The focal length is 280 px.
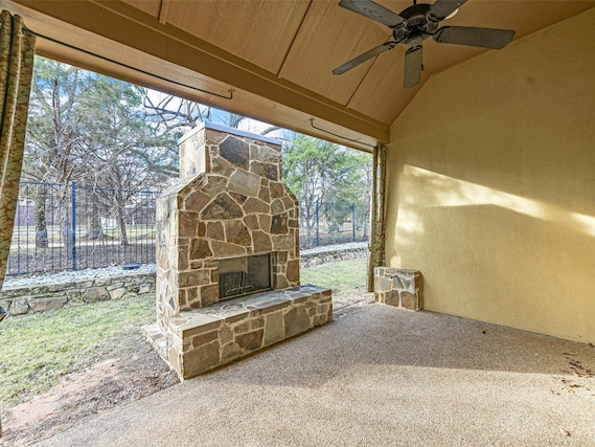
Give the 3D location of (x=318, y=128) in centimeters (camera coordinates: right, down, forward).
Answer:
(30, -132, 380)

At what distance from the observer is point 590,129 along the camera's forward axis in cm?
266

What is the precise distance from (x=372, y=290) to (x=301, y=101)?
3.21 meters

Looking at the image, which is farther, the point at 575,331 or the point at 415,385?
the point at 575,331

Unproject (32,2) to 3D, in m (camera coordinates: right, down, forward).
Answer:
(-1.58, -1.32, 1.74)

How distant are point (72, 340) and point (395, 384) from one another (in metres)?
3.26

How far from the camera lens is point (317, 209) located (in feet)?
24.9

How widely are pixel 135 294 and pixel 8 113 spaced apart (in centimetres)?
347

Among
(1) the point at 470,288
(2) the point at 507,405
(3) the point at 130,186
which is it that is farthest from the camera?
(3) the point at 130,186

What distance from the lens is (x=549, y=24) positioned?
2.88m

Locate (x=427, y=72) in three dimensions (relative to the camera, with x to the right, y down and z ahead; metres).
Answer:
(1.88, -2.17, 3.86)

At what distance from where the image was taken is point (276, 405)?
1.96m

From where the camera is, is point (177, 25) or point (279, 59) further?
point (279, 59)

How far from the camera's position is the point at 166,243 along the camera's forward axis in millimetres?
2937

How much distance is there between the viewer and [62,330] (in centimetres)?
326

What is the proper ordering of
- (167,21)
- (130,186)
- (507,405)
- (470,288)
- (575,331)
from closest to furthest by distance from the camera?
(507,405) → (167,21) → (575,331) → (470,288) → (130,186)

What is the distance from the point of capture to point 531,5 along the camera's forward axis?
2.67 m

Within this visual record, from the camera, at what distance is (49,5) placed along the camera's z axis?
179cm

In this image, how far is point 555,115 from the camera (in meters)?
2.86

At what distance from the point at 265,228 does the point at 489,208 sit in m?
2.84

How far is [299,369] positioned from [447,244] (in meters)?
2.64

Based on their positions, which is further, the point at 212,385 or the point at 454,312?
the point at 454,312

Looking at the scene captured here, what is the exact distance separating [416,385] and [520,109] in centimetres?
327
